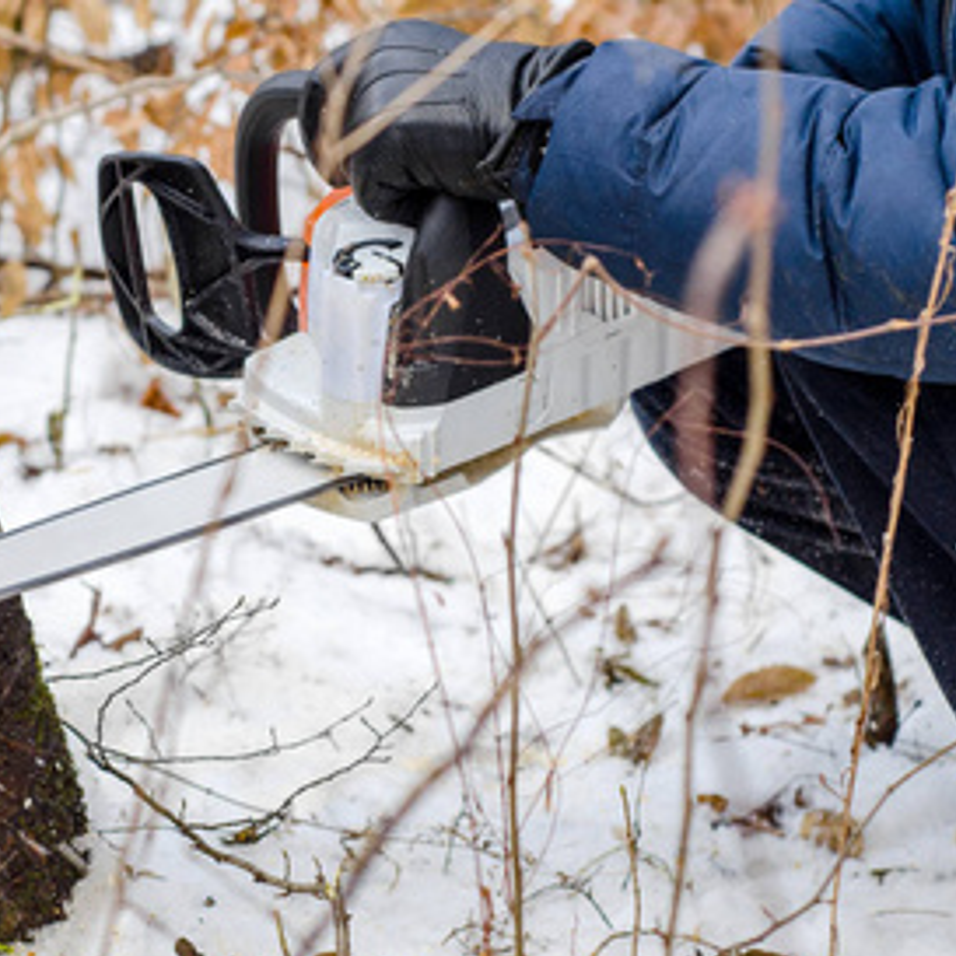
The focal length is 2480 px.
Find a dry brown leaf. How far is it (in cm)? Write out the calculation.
Pixel: (768, 684)
Edge pixels: (723, 695), (814, 677)
Size in pixels = √((814 − 723)² + (695 − 677)²) = 93 px
Real size ≈ 8.0 cm
Depth = focal length × real size / size in pixels = 2480 × 8.0 / 93 = 213.3 cm
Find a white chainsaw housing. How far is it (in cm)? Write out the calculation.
Pixel: (463, 428)
Edge pixels: (243, 393), (730, 337)
Size in pixels = √((730 − 243)² + (393 − 337)²) = 490 px
Real size ≈ 32.7 cm
Depth = focal length × real size / size in pixels = 2480 × 32.7 / 490 = 165.5 cm
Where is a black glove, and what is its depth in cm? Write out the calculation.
Pixel: (432, 124)
Edge pixels: (309, 141), (590, 50)
Size in pixels = √((590 − 309)² + (141 − 50)²) = 295 px
Real size ≈ 18.8 cm
Depth = focal length × real size / size in pixels = 2480 × 18.8 / 295 = 158.0 cm
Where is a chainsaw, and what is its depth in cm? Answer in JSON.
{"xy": [316, 362], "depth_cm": 167.7}
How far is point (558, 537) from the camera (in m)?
2.39
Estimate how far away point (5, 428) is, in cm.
258.2
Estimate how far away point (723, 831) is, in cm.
191.8
